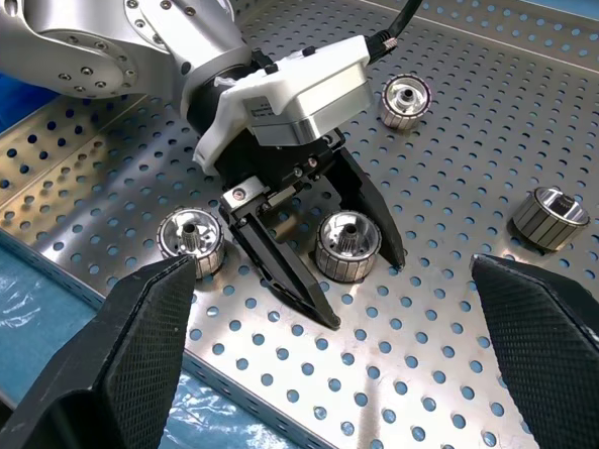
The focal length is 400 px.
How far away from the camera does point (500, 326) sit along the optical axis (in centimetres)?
9.2

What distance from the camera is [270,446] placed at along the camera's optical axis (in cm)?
17.0

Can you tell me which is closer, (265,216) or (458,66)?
(265,216)

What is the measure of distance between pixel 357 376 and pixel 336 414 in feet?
0.07

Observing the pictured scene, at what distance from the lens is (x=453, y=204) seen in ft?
0.87

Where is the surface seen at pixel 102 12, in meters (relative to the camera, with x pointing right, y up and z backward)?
(-0.090, 0.097, -0.176)

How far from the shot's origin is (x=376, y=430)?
0.18 meters

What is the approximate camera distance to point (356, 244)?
221 mm

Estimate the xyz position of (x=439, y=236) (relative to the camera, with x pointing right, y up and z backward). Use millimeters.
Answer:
(88, -8, -249)

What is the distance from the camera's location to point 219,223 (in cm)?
22.2

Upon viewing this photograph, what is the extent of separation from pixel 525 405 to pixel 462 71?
34.3cm

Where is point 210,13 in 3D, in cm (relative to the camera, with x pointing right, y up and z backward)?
(-4.4, 10.6, -19.5)

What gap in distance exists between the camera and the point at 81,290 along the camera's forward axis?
0.646 ft

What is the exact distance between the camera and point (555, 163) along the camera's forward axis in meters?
0.29

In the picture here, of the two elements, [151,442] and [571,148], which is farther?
[571,148]

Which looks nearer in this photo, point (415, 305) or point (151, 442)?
point (151, 442)

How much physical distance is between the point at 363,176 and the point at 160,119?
0.537 feet

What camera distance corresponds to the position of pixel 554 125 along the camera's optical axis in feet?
1.05

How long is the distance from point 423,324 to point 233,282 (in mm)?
106

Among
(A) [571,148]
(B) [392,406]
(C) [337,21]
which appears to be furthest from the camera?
(C) [337,21]

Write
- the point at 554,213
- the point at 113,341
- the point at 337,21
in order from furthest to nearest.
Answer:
the point at 337,21
the point at 554,213
the point at 113,341

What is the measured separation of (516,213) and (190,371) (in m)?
0.22

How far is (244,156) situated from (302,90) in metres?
0.06
